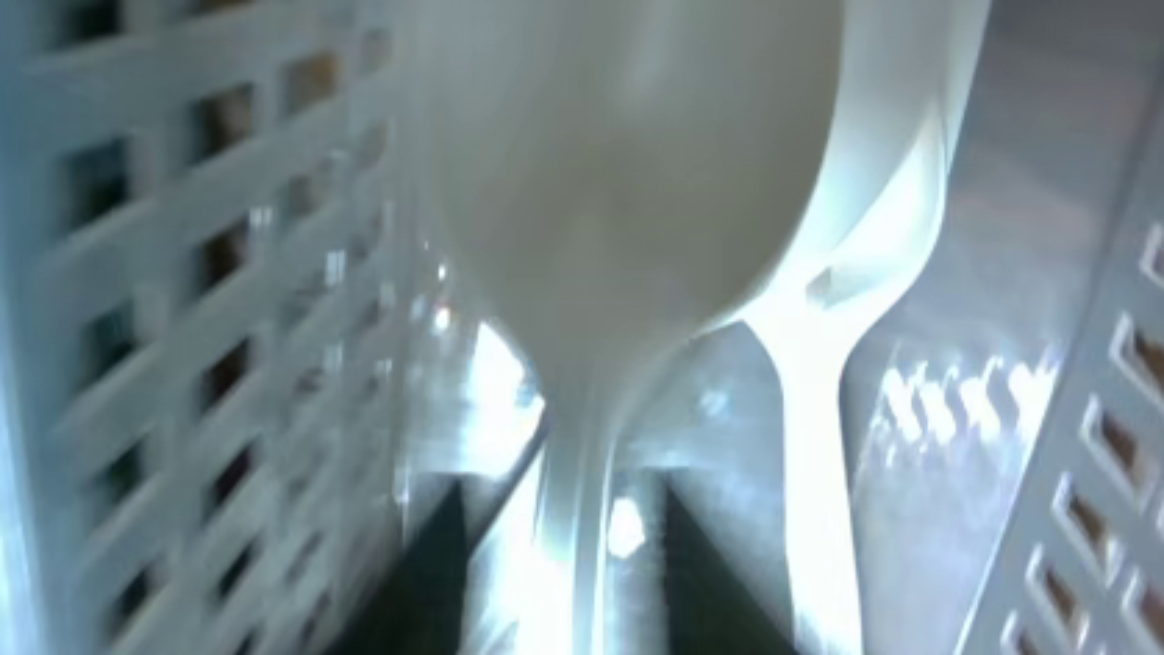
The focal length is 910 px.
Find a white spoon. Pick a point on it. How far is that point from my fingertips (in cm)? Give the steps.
Where the fingertips would meet: pixel (545, 543), depth: about 9.5 cm
White spoon: pixel (620, 26), depth: about 13.0 cm
Forward = object depth - fingertip depth = 13.0 - 9.5 = 3.5 cm
Right of the fingertips: about 1.1 cm
Down from the fingertips: about -6.2 cm
Total distance = sqrt(forward^2 + right^2 + down^2) = sqrt(3.5^2 + 1.1^2 + (-6.2)^2) = 7.2 cm
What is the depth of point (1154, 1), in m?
0.121
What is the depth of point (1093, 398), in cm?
13.5
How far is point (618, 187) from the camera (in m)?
0.136
